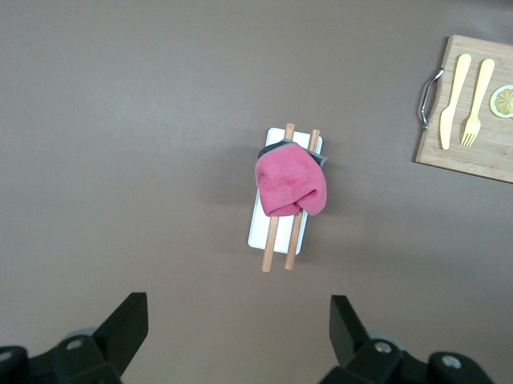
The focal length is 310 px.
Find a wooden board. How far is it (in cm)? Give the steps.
Pixel: (473, 152)
Edge pixels: (463, 172), (474, 38)
Size in pixels = √((474 − 463)² + (172 − 38)²) = 134 px
Real size ≈ 24.5 cm
Depth = focal length × real size / size in pixels = 310 × 24.5 / 134 = 56.7 cm
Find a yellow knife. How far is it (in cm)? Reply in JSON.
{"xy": [452, 100], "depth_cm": 57.7}
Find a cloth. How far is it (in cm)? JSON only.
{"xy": [292, 182], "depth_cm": 45.3}
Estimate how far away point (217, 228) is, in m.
0.63
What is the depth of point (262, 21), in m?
0.58
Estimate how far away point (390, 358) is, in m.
0.10
